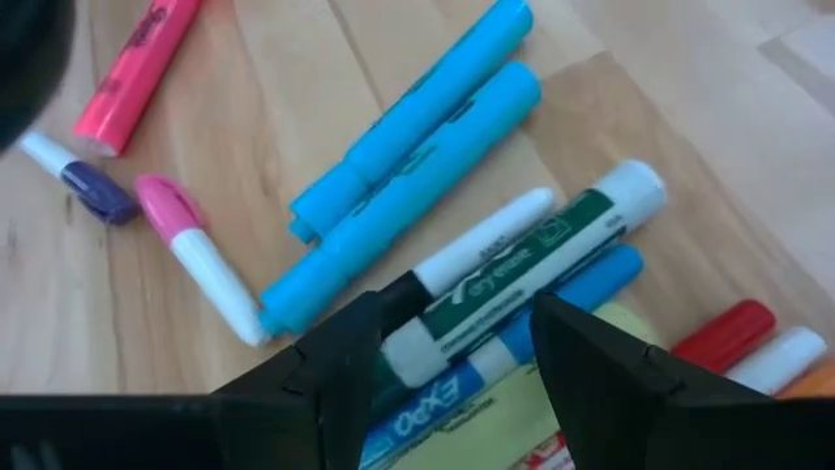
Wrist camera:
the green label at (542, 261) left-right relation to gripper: right
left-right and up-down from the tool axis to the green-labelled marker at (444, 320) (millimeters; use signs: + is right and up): -4, -6
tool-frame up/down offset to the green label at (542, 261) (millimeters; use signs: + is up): 9
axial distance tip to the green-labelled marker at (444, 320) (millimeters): 6
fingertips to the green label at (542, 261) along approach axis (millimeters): 13
